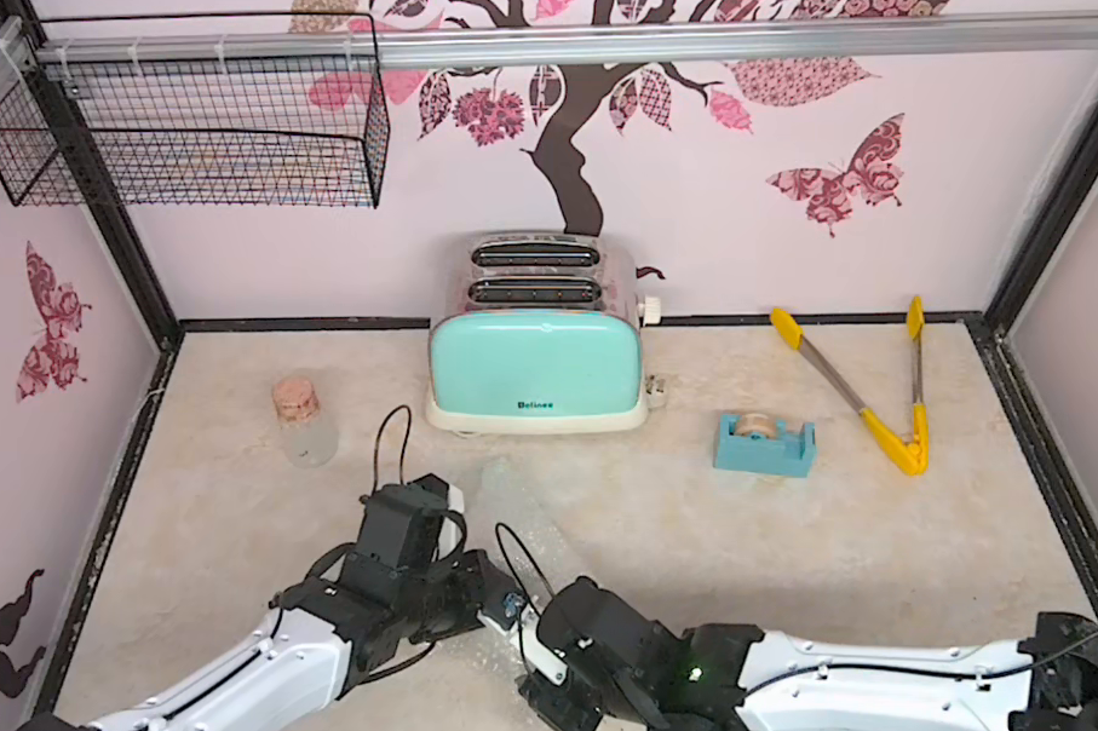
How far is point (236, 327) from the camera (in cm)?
127.1
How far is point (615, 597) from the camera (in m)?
0.634
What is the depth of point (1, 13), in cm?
88.3
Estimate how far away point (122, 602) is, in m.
0.970
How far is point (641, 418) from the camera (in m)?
1.099
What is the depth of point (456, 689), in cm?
89.8
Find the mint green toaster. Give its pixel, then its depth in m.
(546, 335), 0.991 m
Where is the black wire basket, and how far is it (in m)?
(84, 120), 1.004 m
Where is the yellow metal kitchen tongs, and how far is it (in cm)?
(913, 453), 106.2 cm
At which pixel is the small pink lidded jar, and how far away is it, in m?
(309, 439), 1.068 m
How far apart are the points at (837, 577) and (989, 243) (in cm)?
55.9
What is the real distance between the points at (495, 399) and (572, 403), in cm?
9.3
